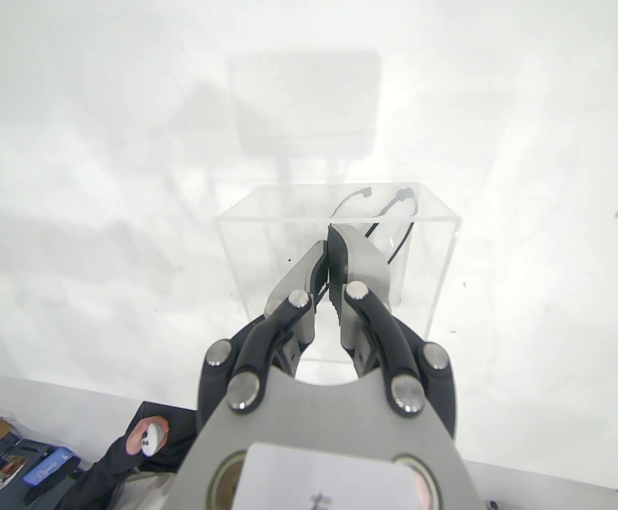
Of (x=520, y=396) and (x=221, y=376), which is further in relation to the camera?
(x=520, y=396)

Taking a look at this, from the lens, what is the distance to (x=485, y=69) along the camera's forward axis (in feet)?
0.287

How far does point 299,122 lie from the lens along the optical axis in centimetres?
10.4

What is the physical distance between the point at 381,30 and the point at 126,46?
0.113m

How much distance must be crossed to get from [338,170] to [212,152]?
0.069 metres

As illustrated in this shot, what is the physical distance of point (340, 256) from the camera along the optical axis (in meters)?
0.101

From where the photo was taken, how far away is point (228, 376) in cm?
6.6

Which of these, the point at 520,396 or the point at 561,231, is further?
the point at 520,396

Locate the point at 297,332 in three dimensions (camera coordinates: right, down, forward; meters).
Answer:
(-0.011, 0.035, 0.078)

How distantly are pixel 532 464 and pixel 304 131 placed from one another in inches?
17.67

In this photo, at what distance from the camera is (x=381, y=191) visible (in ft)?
0.382

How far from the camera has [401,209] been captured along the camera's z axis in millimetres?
120

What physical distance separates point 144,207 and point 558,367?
0.328m

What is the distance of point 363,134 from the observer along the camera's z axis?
0.104 meters

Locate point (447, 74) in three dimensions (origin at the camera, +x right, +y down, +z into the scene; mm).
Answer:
(50, -68, 90)

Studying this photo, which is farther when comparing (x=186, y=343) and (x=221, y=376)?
(x=186, y=343)

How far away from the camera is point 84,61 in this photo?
3.99 inches
